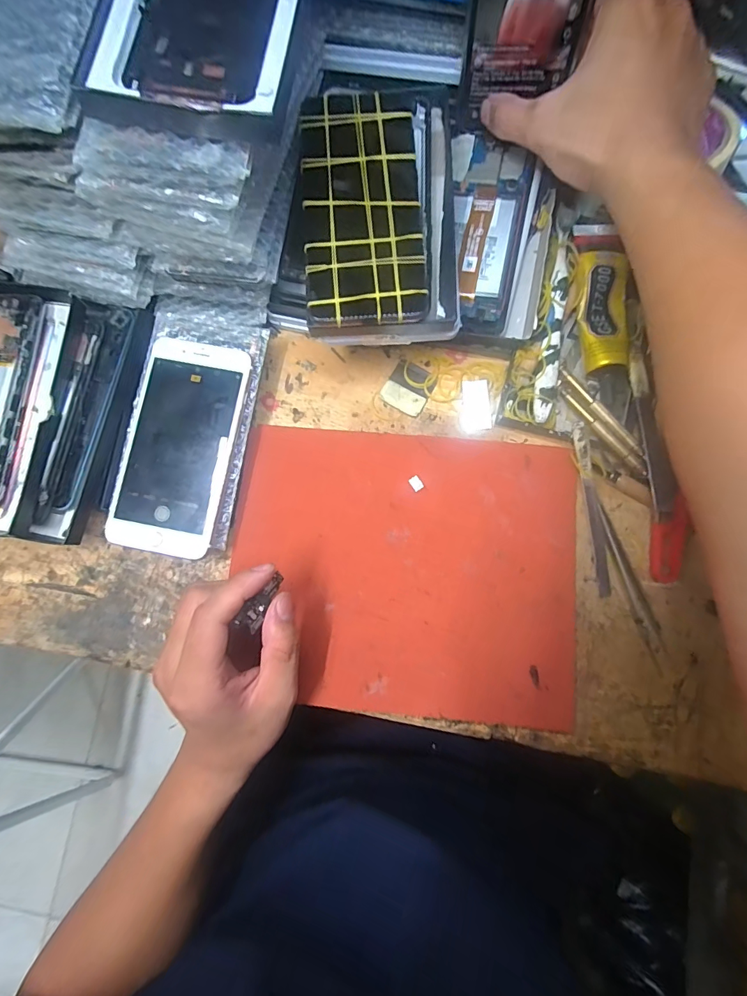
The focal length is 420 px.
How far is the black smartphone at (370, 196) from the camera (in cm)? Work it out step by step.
Edges: (356, 92), (369, 325)
True size parallel to the image plane ≈ 15.1 cm
Apparent size = √((369 - 356)² + (325 - 92)²) = 233 px
Depth = focal length × true size / apparent size = 420 × 15.1 / 233 = 27.2 cm
